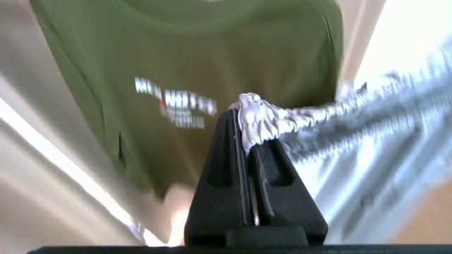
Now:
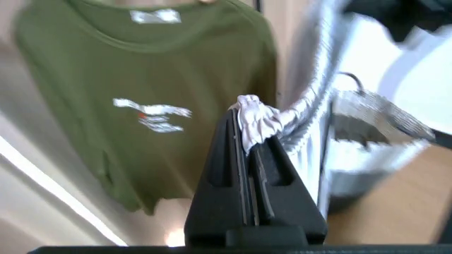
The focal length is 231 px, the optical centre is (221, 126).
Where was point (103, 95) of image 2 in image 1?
[124, 75]
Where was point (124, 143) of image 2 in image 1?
[141, 127]
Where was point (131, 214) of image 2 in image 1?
[142, 194]
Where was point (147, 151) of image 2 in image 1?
[164, 138]
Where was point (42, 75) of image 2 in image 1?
[59, 43]
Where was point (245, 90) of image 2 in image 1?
[288, 92]
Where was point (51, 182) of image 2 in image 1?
[63, 157]
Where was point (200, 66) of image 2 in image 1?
[240, 57]
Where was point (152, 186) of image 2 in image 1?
[165, 172]
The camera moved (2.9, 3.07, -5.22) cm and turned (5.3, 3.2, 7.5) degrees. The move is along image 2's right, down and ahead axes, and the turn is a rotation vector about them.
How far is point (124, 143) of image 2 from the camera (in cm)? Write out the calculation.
Match in image 1: (141, 127)
Lens distortion: small
With the camera's turn undone = (141, 127) rotated by (-5.3, -3.2, -7.5) degrees = (128, 160)
Parallax in y = 160 − 143 = 17 px
Pixels from centre = 160 − 126 = 34 px
Depth = (focal length × move down − pixels from centre × move ahead) ÷ parallax = (231 × 3.07 − 34 × (-5.22)) ÷ 17 = (709.17 − (-177.48)) ÷ 17 = 886.65 ÷ 17 = 52.2 cm
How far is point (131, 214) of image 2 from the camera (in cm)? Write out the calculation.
Match in image 1: (142, 194)
Lens distortion: small
With the camera's turn undone = (142, 194) rotated by (-5.3, -3.2, -7.5) degrees = (136, 231)
Parallax in y = 231 − 214 = 17 px
Pixels from centre = 231 − 126 = 105 px
Depth = (focal length × move down − pixels from centre × move ahead) ÷ parallax = (231 × 3.07 − 105 × (-5.22)) ÷ 17 = (709.17 − (-548.1)) ÷ 17 = 1257.27 ÷ 17 = 74.0 cm
